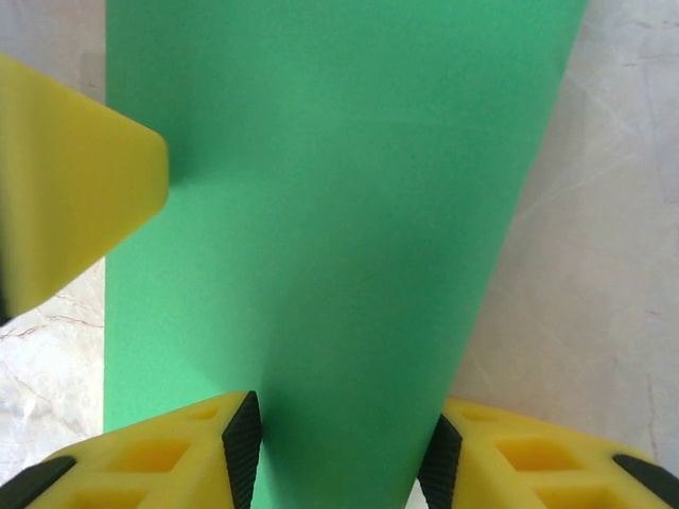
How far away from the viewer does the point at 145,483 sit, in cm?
Approximately 5.8 centimeters
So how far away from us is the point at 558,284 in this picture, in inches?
Approximately 3.0 inches
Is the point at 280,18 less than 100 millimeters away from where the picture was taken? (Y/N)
Y
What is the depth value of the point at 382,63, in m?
Approximately 0.074 meters
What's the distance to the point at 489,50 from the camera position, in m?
Approximately 0.068 meters
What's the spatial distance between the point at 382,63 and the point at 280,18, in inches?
Approximately 0.9 inches
